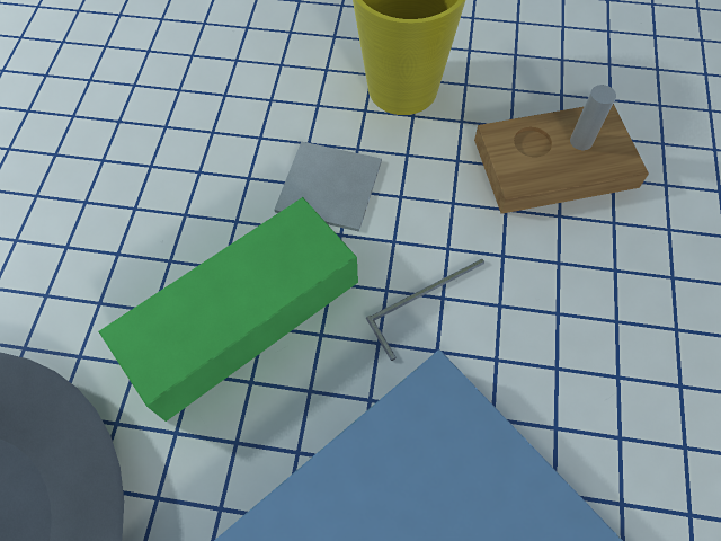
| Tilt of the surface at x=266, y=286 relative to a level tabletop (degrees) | 0 |
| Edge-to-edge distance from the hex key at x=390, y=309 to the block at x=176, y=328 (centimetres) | 2 |
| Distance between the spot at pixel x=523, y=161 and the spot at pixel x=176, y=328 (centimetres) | 24 |
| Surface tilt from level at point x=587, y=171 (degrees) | 0 |
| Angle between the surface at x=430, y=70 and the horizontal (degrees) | 83 |
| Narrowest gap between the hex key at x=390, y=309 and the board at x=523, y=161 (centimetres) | 4 |
